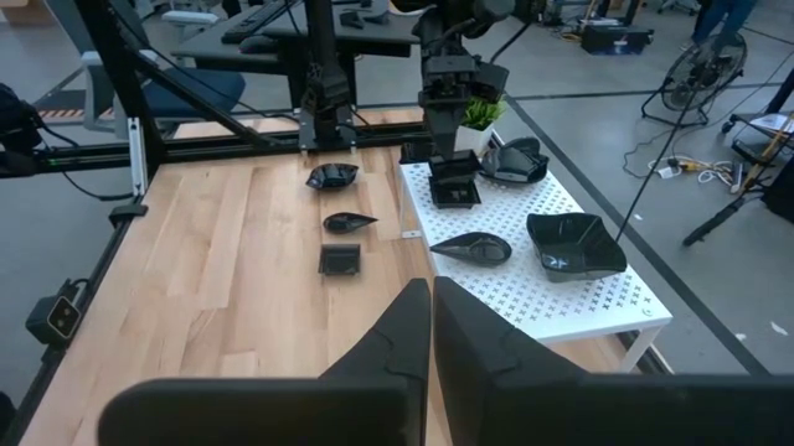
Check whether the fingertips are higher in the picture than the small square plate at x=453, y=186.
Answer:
no
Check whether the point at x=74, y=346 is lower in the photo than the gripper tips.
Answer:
yes
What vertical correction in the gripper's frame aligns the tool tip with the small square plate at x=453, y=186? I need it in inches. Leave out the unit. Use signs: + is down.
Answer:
3.4
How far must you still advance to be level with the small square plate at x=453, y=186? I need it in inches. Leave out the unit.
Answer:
17.2
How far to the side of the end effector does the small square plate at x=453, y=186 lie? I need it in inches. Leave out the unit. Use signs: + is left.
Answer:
-2.7
